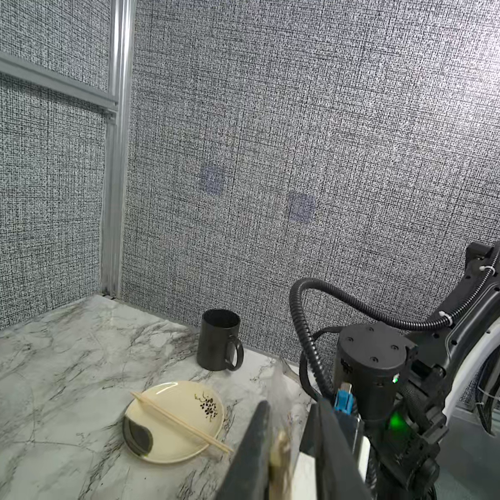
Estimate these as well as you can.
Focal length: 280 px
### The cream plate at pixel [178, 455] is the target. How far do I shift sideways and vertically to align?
157 mm to the left and 330 mm down

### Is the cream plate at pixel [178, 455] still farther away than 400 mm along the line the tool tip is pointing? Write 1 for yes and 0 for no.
0

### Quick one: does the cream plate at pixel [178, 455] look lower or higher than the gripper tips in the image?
lower

